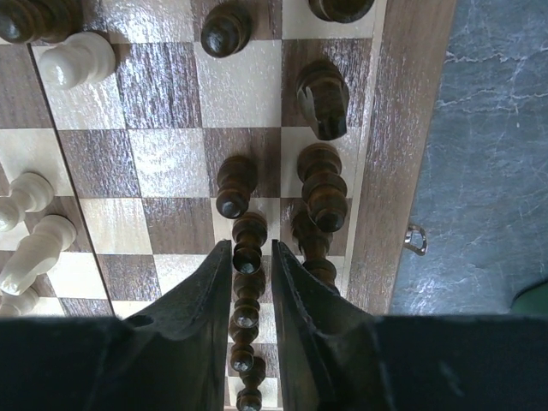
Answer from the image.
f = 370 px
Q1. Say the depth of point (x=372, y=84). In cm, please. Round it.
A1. 13 cm.

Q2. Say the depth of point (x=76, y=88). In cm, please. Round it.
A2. 13 cm.

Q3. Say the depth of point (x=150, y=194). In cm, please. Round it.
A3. 16 cm.

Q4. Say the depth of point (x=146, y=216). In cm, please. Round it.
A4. 16 cm.

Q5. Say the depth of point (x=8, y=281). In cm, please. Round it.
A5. 13 cm.

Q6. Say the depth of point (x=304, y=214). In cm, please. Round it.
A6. 16 cm.

